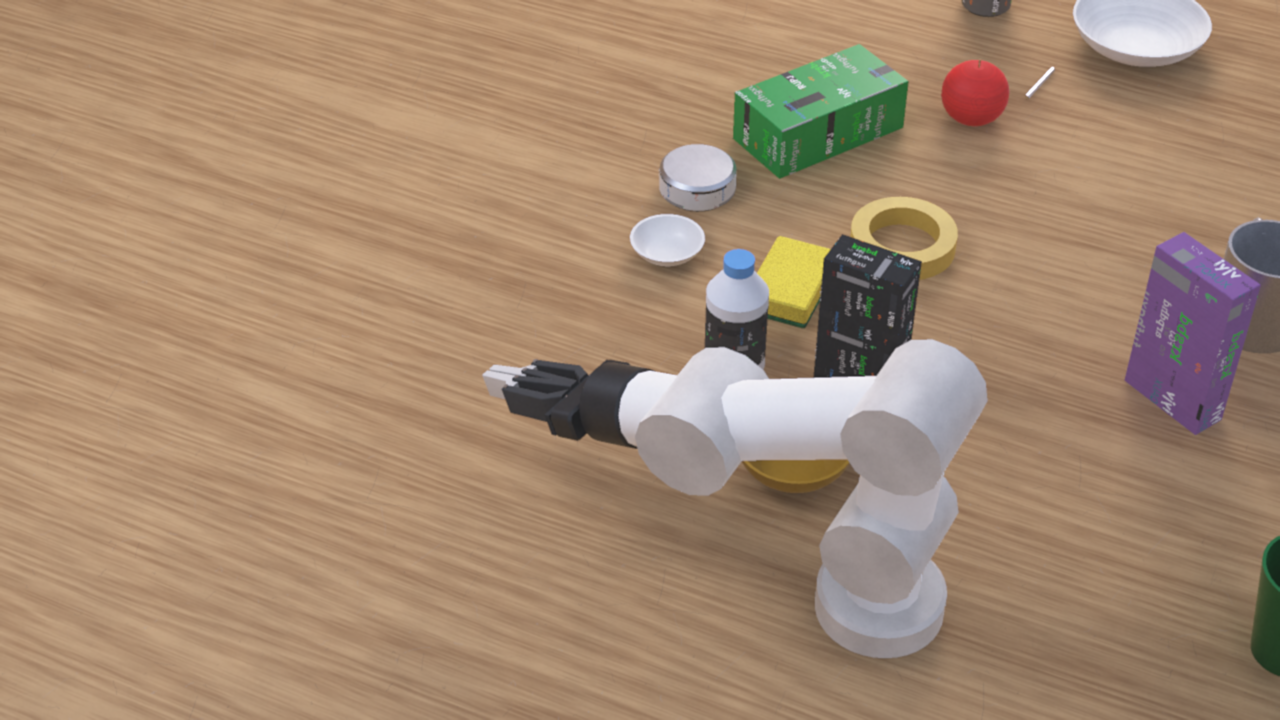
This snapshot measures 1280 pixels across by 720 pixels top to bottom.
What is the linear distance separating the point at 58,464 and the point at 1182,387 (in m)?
1.080

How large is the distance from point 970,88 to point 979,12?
24.9 centimetres

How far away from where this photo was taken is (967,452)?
184.9 centimetres

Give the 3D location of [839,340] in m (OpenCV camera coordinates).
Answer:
(0.191, -0.019, 1.842)

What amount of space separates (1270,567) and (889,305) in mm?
407

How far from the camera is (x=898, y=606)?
1.655 m

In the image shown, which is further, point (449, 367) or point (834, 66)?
point (834, 66)

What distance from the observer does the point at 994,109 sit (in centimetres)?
219.8

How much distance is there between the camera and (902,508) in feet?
5.133

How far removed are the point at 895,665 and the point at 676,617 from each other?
0.196 m

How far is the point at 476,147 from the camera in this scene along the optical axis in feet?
7.238

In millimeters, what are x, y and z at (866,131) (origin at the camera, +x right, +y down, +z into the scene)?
(259, -261, 2199)

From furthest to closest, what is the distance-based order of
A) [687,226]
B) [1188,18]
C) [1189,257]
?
[1188,18] > [687,226] > [1189,257]

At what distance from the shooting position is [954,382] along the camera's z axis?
151.4 centimetres

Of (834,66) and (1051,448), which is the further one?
(834,66)

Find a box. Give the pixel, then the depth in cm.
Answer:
(863, 308), 180.1 cm

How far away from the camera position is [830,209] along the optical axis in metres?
2.123

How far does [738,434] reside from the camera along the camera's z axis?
1574 millimetres
